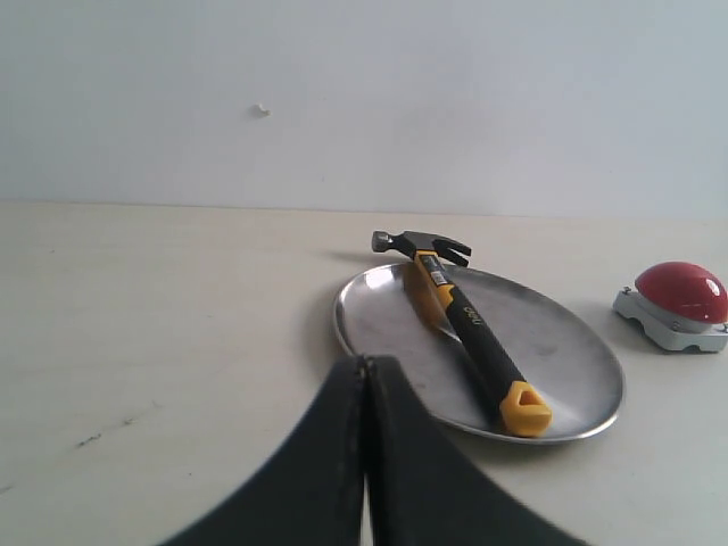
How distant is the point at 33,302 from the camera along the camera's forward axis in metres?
0.46

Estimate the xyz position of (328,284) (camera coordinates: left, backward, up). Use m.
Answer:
(0.035, -0.571, -0.038)

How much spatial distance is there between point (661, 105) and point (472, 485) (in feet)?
2.94

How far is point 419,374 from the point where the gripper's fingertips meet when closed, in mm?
355

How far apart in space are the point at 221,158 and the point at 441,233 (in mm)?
296

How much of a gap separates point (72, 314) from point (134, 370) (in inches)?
3.51

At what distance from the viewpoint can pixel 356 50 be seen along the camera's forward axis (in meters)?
0.64

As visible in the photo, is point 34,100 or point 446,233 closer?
point 34,100

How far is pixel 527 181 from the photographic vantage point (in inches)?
32.35

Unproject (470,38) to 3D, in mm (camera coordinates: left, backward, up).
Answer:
(-130, -676, 252)

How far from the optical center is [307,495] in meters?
0.07

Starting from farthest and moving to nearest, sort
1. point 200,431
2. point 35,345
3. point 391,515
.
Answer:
point 35,345
point 200,431
point 391,515

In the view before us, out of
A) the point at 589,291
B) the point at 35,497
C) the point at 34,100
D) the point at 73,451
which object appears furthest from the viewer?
the point at 589,291

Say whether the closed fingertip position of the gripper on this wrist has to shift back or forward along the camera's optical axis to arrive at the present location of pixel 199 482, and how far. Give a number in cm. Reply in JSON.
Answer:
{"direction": "forward", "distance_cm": 21.8}

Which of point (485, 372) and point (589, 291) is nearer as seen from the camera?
point (485, 372)

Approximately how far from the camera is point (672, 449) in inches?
17.22

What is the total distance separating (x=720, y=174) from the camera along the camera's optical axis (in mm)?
945

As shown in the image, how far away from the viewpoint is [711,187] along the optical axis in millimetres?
954

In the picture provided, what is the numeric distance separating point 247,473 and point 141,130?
412 mm

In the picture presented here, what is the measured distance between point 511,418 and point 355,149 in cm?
40.9

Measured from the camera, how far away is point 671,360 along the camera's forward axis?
0.56 m

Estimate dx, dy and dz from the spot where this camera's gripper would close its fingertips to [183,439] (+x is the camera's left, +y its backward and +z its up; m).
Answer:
(0.117, -0.245, -0.092)

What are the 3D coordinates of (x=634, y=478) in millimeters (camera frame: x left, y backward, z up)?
(-194, -404, -165)

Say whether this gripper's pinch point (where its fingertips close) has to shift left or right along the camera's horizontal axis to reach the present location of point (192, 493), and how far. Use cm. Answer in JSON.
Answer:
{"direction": "left", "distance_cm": 10.1}

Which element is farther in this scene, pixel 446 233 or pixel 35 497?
pixel 446 233

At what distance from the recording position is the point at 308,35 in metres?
0.62

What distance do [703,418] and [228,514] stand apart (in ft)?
1.74
